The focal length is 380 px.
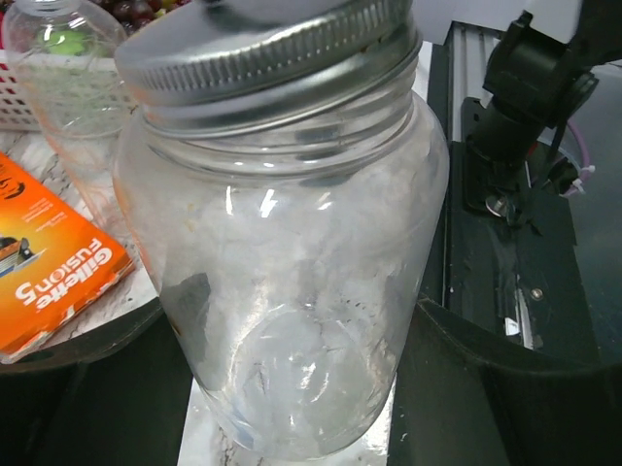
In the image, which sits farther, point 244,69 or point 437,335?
point 437,335

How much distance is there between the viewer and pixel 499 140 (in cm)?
39.8

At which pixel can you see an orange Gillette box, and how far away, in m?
(50, 278), 0.271 m

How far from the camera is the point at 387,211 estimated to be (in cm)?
6.8

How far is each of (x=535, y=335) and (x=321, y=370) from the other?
29.0cm

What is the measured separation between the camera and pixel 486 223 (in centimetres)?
38.0

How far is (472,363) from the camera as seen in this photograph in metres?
0.070

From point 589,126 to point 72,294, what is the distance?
611mm

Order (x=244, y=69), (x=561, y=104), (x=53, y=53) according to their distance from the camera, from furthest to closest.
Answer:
1. (x=561, y=104)
2. (x=53, y=53)
3. (x=244, y=69)

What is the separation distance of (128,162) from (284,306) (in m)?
0.038

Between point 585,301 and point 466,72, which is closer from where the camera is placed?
point 585,301

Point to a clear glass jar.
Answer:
(293, 243)

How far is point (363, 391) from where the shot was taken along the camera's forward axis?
102 millimetres

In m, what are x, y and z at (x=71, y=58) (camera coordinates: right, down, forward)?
(-0.124, -0.092, 0.193)

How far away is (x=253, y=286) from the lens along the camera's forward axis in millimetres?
66

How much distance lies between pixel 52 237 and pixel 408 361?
0.290m

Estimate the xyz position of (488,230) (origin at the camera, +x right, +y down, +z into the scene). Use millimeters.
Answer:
(173, -7, 375)

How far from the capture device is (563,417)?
5.0 cm

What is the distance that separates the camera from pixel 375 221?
6.7 cm
